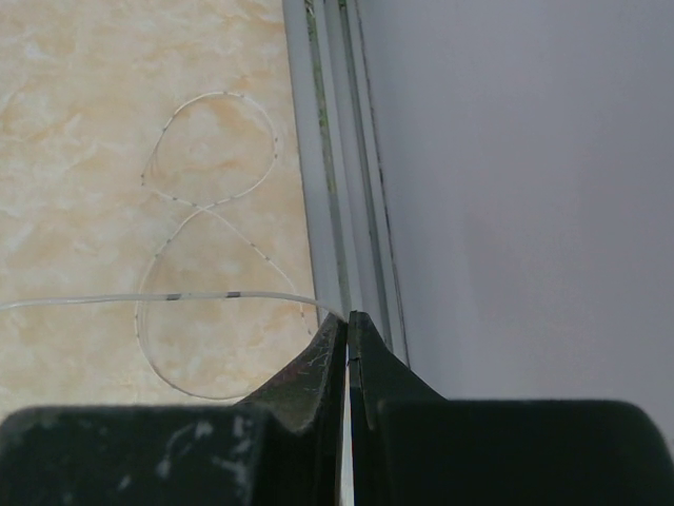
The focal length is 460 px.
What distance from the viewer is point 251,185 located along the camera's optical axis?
384mm

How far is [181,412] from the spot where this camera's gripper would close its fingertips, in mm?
116

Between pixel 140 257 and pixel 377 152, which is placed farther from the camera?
pixel 377 152

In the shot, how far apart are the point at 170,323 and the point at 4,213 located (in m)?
0.147

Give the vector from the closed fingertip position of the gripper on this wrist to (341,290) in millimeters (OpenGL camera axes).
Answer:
(0, -10, -239)

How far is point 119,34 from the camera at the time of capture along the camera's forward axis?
0.387 meters

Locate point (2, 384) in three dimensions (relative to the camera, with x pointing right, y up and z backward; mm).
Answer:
(-240, -94, -337)

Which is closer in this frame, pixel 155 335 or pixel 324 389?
pixel 324 389

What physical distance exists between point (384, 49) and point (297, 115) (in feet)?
0.311

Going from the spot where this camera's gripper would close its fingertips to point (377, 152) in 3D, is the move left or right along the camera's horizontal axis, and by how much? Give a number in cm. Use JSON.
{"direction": "right", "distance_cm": 3.4}

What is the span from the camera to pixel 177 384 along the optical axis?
353 millimetres

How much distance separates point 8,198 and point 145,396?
7.19 inches

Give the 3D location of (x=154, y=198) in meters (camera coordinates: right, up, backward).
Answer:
(-0.145, 0.043, -0.371)

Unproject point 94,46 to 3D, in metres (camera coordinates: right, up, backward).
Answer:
(-0.199, 0.169, -0.383)

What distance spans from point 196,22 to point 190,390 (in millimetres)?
307

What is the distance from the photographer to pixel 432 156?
330mm

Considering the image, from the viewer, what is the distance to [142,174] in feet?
1.223

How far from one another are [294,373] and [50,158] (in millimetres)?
360

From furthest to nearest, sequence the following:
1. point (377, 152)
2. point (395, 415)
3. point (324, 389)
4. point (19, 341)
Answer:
point (377, 152)
point (19, 341)
point (324, 389)
point (395, 415)

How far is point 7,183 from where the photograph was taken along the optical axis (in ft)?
1.174

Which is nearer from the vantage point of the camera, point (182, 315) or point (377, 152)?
point (182, 315)

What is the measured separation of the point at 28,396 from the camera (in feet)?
1.109

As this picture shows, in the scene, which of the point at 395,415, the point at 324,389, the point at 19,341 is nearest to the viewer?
the point at 395,415

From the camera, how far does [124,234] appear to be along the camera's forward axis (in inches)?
14.34

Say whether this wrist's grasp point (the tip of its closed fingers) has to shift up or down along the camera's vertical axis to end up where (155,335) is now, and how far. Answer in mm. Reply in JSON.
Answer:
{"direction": "down", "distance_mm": 42}

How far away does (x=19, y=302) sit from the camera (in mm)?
346

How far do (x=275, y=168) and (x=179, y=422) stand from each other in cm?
36.8
